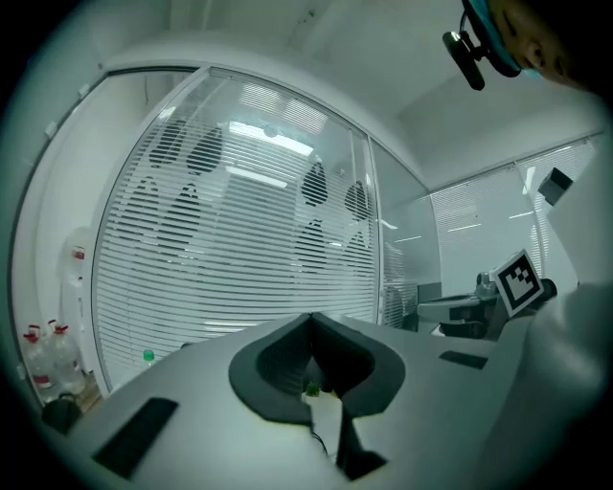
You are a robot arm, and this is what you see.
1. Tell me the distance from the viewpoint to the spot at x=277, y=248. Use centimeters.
Around 55.1cm.
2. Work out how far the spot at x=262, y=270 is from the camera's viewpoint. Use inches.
Around 20.1in.
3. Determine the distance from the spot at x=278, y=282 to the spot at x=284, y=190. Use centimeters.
Around 38.9cm.
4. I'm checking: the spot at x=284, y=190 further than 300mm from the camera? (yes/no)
Yes.
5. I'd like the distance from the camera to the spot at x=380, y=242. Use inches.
Around 30.1in.
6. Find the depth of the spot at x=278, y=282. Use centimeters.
Around 52.7cm.
